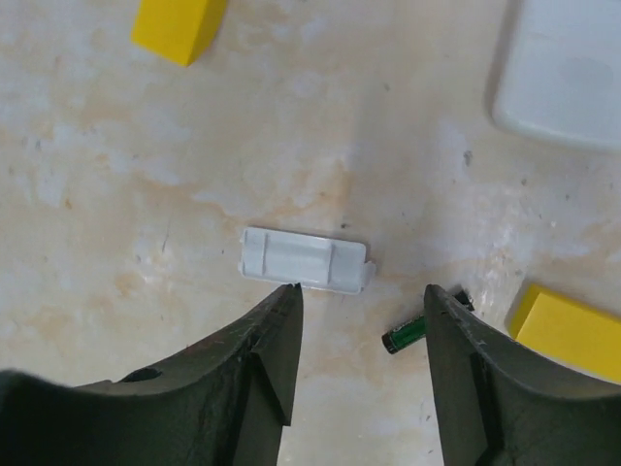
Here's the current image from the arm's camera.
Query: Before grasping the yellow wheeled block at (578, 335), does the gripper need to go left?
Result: No
